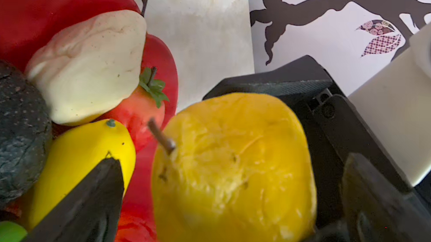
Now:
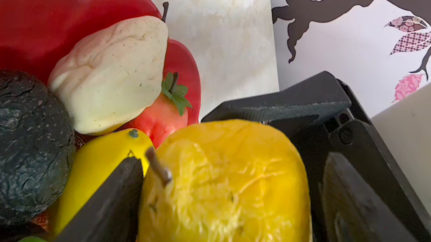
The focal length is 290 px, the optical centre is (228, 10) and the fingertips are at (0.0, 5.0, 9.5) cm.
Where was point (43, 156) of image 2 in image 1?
[20, 140]
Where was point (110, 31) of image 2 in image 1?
[89, 23]
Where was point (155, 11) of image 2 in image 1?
[134, 6]
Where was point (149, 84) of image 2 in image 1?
[127, 76]
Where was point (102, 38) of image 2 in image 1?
[80, 30]
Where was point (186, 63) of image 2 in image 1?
[164, 59]
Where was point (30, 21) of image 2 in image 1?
[8, 10]
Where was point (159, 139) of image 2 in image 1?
[136, 130]
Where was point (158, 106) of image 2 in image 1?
[135, 98]
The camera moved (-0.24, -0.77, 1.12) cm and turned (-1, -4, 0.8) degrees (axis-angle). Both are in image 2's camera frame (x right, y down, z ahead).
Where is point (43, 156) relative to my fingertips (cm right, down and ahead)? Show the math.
In image 1: (20, 140)
Lens distortion: small
Corrected for the turn = (20, 140) rotated by (1, 4, -0.8) degrees = (52, 131)
Disparity in y = 131 - 156 = -25 px
Pixels from centre = 131 - 10 = 121 px
Depth = (focal length * move down - pixels from centre * move ahead) / disparity = (290 * (-0.77) - 121 * 1.12) / (-25) = (-223.3 - 135.52) / (-25) = -358.82 / (-25) = 14.4 cm
Right of the camera: about -9.2 cm
Down from the camera: about 6.8 cm
From the fingertips = (right, down, depth) - fingertips = (-9.2, 6.8, 14.4) - (0.0, 5.0, 9.5) = (-9.2, 1.8, 4.9) cm
Would the fingertips close on that exact spot? no
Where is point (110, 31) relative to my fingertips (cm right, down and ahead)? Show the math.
In image 1: (89, 23)
Lens distortion: small, but non-square pixels can throw off triangulation
Estimated depth: about 21.2 cm
Right of the camera = (x - centre x) * depth / focal length = (110 - 228) * 21.2 / 290 = -8.6 cm
Down from the camera = (y - centre y) * depth / focal length = (31 - 10) * 21.2 / 290 = 1.5 cm
From the fingertips = (right, down, depth) - fingertips = (-8.6, 1.5, 21.2) - (0.0, 5.0, 9.5) = (-8.6, -3.5, 11.7) cm
Would the fingertips close on that exact spot? no
